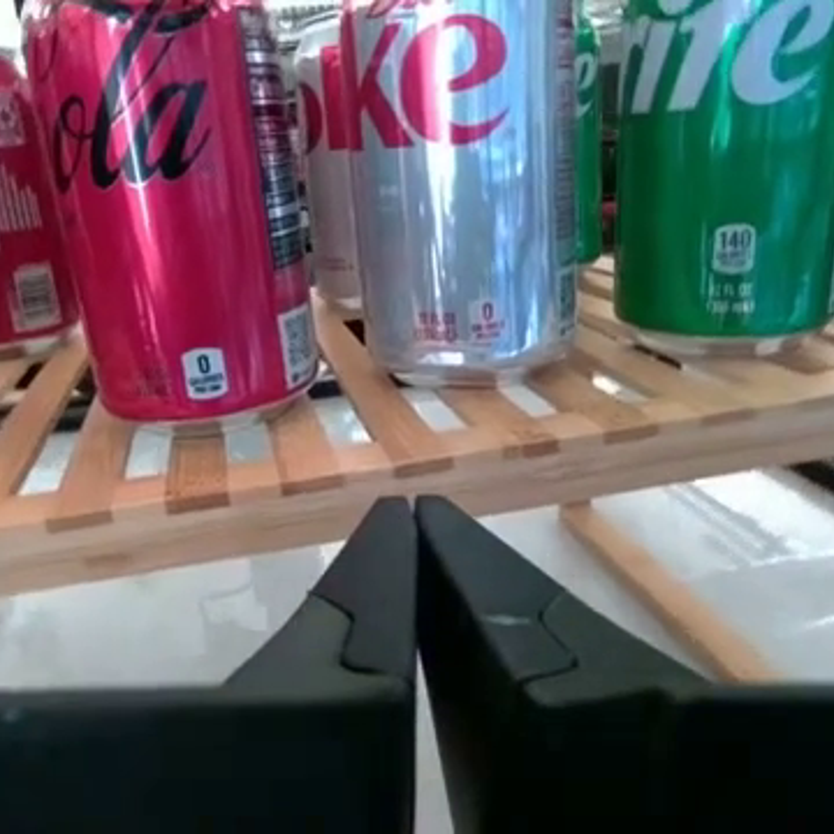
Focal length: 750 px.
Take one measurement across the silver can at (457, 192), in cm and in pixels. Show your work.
Real size ~ 6.2 cm
Edge pixels: (353, 192), (573, 192)
Size in the image = 573 - 353 = 220 px
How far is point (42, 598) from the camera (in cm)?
45.6
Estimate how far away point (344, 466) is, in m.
0.182
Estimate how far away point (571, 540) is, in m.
0.458
